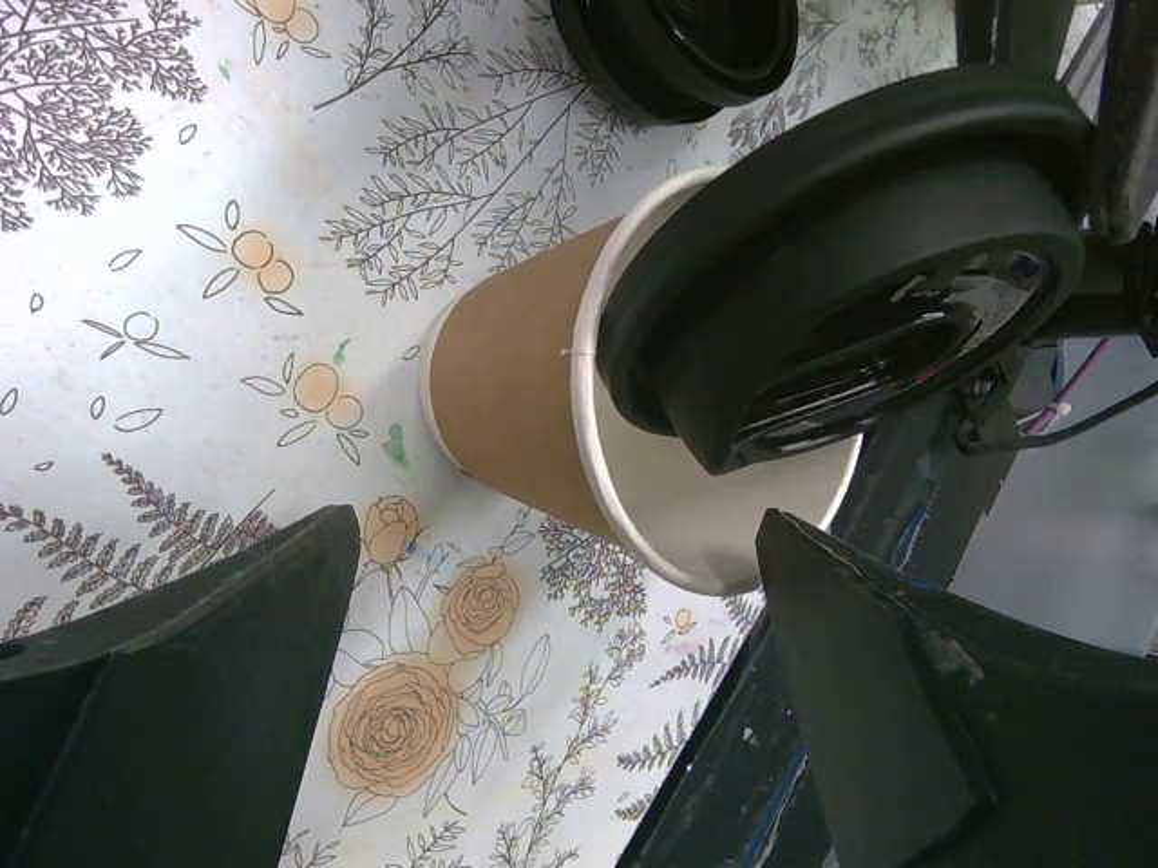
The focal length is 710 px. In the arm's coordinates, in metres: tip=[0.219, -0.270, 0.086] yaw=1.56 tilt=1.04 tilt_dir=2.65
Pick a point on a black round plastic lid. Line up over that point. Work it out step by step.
Black round plastic lid: at (851, 255)
Going straight down, the gripper lands at: (558, 526)
Gap right in the picture ≈ -0.003 m
Gap up in the picture ≈ 0.043 m
Picture right, in the arm's axes = (cos(yaw), sin(yaw)) = (cos(1.56), sin(1.56)) = (0.011, 1.000)
Picture up, in the arm's axes = (-sin(yaw), cos(yaw)) = (-1.000, 0.011)
Move = gap right · picture right + gap up · picture up = -0.003 · (0.011, 1.000) + 0.043 · (-1.000, 0.011) = (-0.043, -0.003) m
New position = tip + move = (0.219, -0.270) + (-0.043, -0.003) = (0.176, -0.273) m
Length of the move = √((-0.043)² + (-0.003)²) = 0.043 m
Lined up before moving (within 0.02 m)? 0.043 ≥ 0.02, so no
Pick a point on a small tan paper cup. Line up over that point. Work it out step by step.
Small tan paper cup: at (516, 407)
Going straight down, the gripper lands at: (558, 526)
Gap right in the picture ≈ -0.010 m
Gap up in the picture ≈ 0.025 m
Picture right, in the arm's axes = (cos(yaw), sin(yaw)) = (cos(1.56), sin(1.56)) = (0.011, 1.000)
Picture up, in the arm's axes = (-sin(yaw), cos(yaw)) = (-1.000, 0.011)
Move = gap right · picture right + gap up · picture up = -0.010 · (0.011, 1.000) + 0.025 · (-1.000, 0.011) = (-0.025, -0.010) m
New position = tip + move = (0.219, -0.270) + (-0.025, -0.010) = (0.194, -0.280) m
Length of the move = √((-0.025)² + (-0.010)²) = 0.027 m
Lined up before moving (within 0.02 m)? 0.027 ≥ 0.02, so no
